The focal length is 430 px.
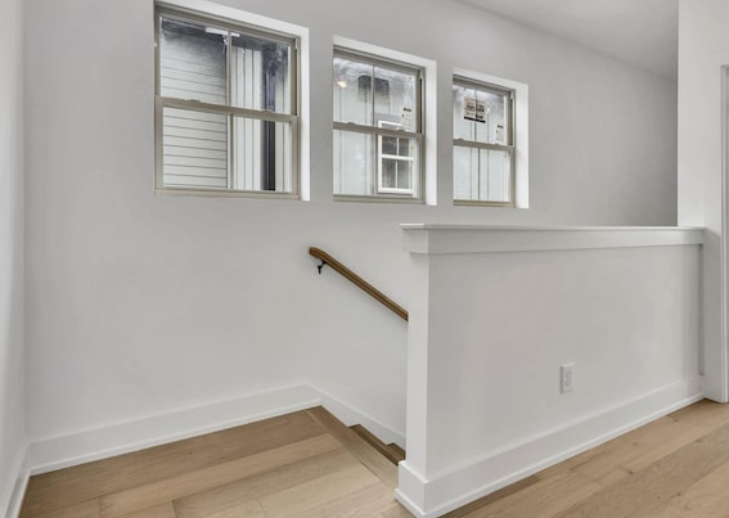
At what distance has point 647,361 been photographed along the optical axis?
2.26 metres

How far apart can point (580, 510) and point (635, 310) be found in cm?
111

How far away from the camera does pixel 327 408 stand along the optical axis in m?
2.46

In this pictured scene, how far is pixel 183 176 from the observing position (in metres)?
2.26

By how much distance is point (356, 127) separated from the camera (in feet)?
9.08

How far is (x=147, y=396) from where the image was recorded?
203 cm

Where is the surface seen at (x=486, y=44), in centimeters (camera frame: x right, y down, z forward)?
(90, -159, 320)

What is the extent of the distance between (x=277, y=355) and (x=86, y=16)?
1.83m

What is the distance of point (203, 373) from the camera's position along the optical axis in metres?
2.16

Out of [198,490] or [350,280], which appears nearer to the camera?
[198,490]

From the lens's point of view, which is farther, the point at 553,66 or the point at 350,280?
the point at 553,66

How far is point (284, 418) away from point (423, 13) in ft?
8.87

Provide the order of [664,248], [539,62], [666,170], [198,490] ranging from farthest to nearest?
[666,170] > [539,62] > [664,248] > [198,490]

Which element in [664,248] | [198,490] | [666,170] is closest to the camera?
[198,490]

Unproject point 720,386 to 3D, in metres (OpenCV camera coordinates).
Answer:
(2.08, 0.74, 2.50)

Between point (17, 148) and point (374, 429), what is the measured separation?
90.1 inches

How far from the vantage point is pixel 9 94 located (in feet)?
5.02

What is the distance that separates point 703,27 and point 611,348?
2.02 metres

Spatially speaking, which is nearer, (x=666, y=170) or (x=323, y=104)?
(x=323, y=104)

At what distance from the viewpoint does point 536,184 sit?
11.5ft

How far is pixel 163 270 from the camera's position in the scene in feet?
6.80

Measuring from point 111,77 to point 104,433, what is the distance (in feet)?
5.35

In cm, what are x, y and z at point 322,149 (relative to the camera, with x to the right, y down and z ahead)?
(-25, -64, 251)
